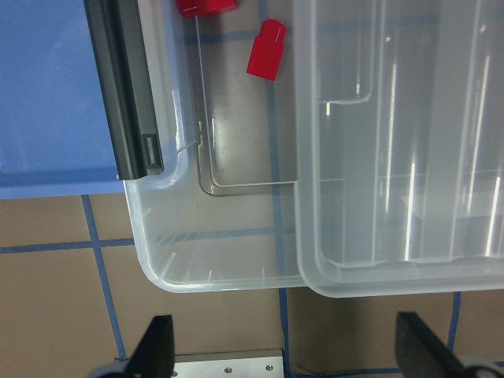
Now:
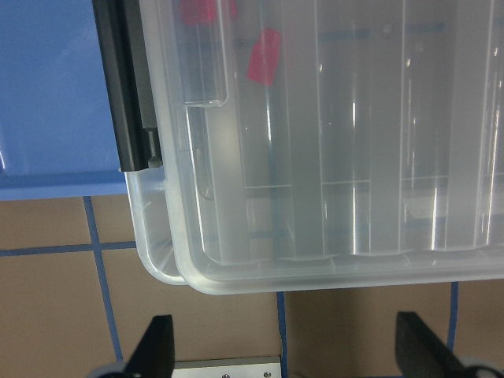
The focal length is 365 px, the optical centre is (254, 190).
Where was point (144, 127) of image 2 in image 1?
[142, 133]
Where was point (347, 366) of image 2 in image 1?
[349, 359]
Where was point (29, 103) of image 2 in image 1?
[22, 98]
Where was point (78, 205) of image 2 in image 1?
[76, 204]
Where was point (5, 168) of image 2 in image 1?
[1, 165]
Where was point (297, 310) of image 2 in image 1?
[299, 305]
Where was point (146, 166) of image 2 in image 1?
[145, 174]
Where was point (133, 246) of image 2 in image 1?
[133, 243]
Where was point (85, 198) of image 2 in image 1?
[83, 197]
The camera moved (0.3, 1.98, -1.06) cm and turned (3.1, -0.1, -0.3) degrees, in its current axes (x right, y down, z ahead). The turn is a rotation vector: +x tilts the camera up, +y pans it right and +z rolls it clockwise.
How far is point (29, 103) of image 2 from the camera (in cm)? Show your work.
Same point in image 1: (22, 98)
Lens distortion: small
With the camera's turn undone = (22, 98) rotated by (-3.1, 0.1, 0.3) degrees = (26, 118)
Parallax in y = 118 - 103 = 15 px
Pixels from centre = 118 - 190 = -72 px
Depth = (focal length × move down - pixels from centre × move ahead) / parallax = (365 × 1.98 - (-72) × (-1.06)) / 15 = (722.7 - 76.32) / 15 = 646.38 / 15 = 43.1 cm
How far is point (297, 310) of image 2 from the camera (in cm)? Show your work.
Same point in image 1: (299, 305)
Lens distortion: small
With the camera's turn undone = (299, 305) rotated by (-3.1, 0.1, 0.3) degrees = (300, 327)
Parallax in y = 327 - 310 = 17 px
Pixels from centre = 327 - 190 = 137 px
Depth = (focal length × move down - pixels from centre × move ahead) / parallax = (365 × 1.98 - 137 × (-1.06)) / 17 = (722.7 - (-145.22)) / 17 = 867.92 / 17 = 51.1 cm
